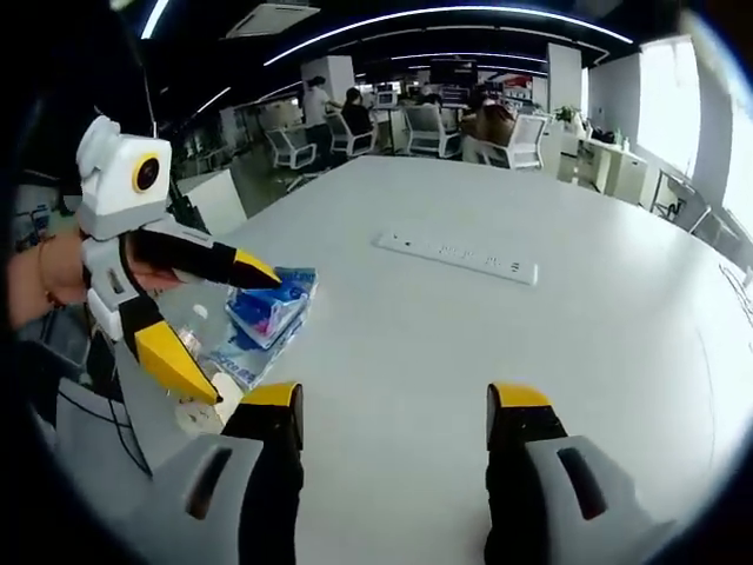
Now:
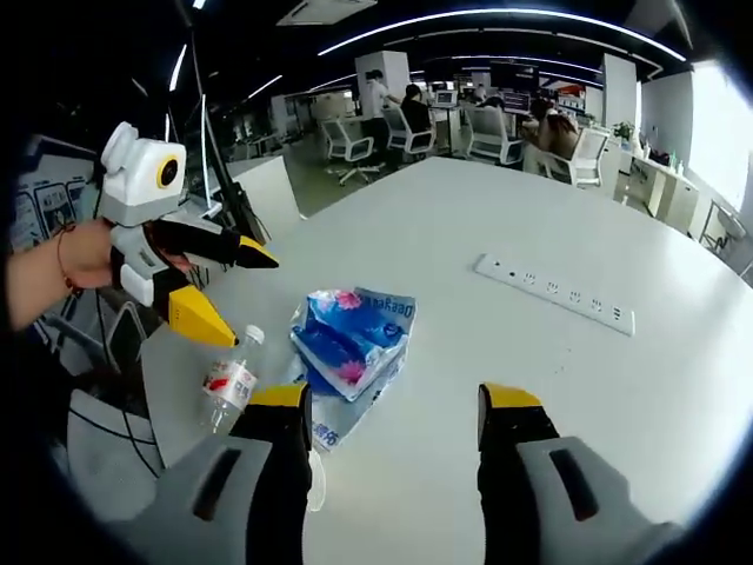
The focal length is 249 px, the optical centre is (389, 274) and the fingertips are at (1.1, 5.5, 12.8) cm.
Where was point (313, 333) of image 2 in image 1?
[241, 302]
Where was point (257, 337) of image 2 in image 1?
[201, 313]
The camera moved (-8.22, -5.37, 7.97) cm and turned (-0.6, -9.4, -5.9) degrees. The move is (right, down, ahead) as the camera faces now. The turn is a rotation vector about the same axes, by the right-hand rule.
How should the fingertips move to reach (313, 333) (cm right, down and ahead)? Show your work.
In image 1: (241, 302)
Lens distortion: significant, but it mostly cancels in the depth
Corrected for the turn = (241, 302) rotated by (0.6, 9.4, 5.9) degrees = (290, 285)
Disparity in y = 285 − 333 = -48 px
Pixels from centre = 285 − 274 = 11 px
Depth = (focal length × move down − pixels from centre × move ahead) ÷ disparity = (249 × (-5.37) − 11 × 7.97) ÷ (-48) = (-1337.13 − 87.67) ÷ (-48) = -1424.8 ÷ (-48) = 29.7 cm
Right of the camera ≈ -9.6 cm
Down from the camera ≈ 7.4 cm
Offset = (right, down, depth) − fingertips = (-9.6, 7.4, 29.7) − (1.1, 5.5, 12.8) = (-10.7, 1.9, 16.9) cm
Would closing now pinch that exact spot? no
